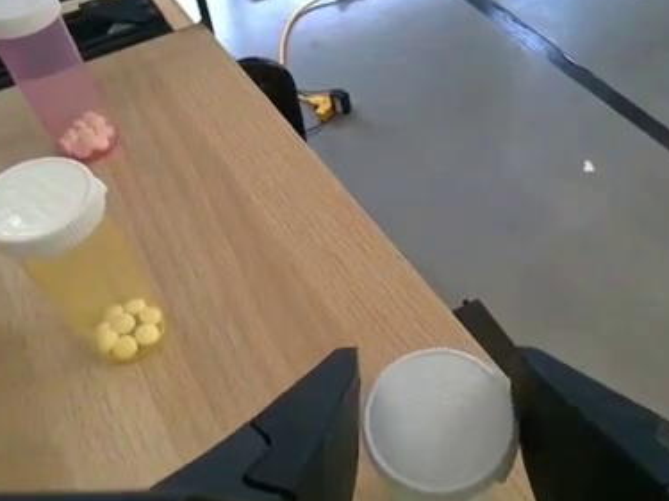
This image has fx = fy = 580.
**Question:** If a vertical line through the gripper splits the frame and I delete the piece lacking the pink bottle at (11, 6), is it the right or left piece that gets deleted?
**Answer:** Right

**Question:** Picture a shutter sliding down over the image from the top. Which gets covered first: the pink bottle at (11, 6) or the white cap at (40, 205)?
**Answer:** The pink bottle

